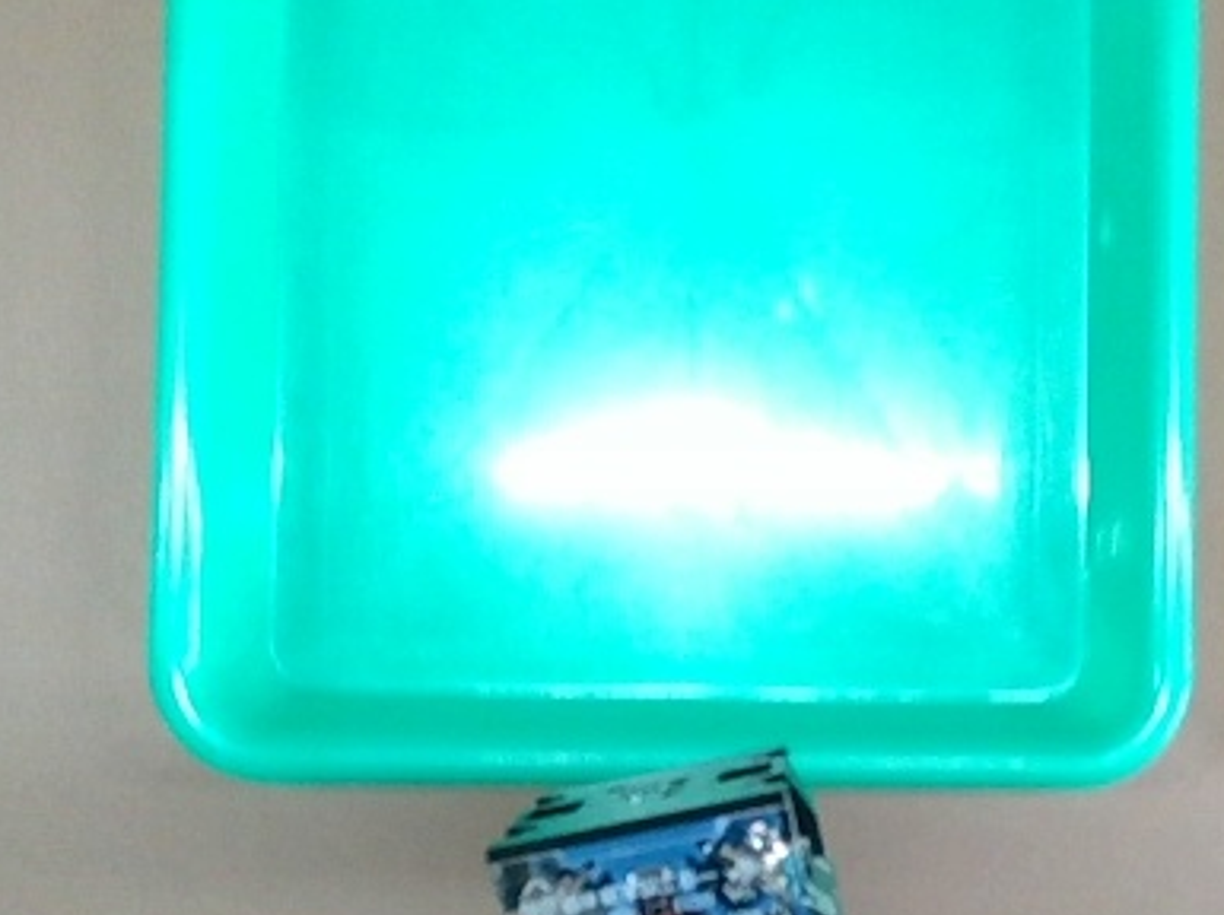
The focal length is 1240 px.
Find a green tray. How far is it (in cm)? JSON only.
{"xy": [681, 223], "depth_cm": 32.1}
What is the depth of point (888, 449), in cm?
32.3
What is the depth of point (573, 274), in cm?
31.9
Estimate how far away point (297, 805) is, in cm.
31.4
